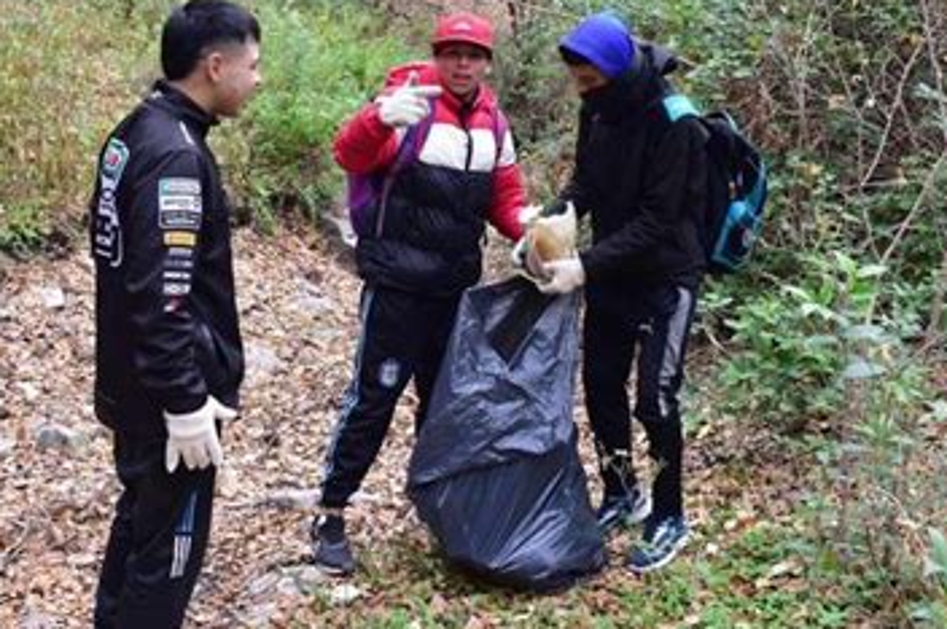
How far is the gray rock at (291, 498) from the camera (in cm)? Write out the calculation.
Opposite edges: (259, 498), (317, 502)
Actual span ~ 23.7 cm
Span in pixels = sqrt((317 - 259)**2 + (502 - 498)**2) = 58 px
Focal length ~ 1180 px
Distance = focal length * actual span / span in pixels = 1180 * 23.7 / 58 = 482.2 cm
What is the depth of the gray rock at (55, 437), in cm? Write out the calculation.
Opposite edges: (34, 434), (83, 438)
Actual span ~ 21.8 cm
Span in pixels = sqrt((83 - 34)**2 + (438 - 434)**2) = 49 px
Distance = focal length * actual span / span in pixels = 1180 * 21.8 / 49 = 525.0 cm
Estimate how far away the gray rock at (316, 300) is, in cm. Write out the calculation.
Opposite edges: (297, 285), (337, 308)
Actual span ~ 28.6 cm
Span in pixels = sqrt((337 - 297)**2 + (308 - 285)**2) = 46 px
Distance = focal length * actual span / span in pixels = 1180 * 28.6 / 46 = 733.7 cm
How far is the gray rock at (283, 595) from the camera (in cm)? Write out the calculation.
Opposite edges: (241, 619), (320, 568)
Actual span ~ 32.8 cm
Span in pixels = sqrt((320 - 241)**2 + (619 - 568)**2) = 94 px
Distance = focal length * actual span / span in pixels = 1180 * 32.8 / 94 = 411.7 cm
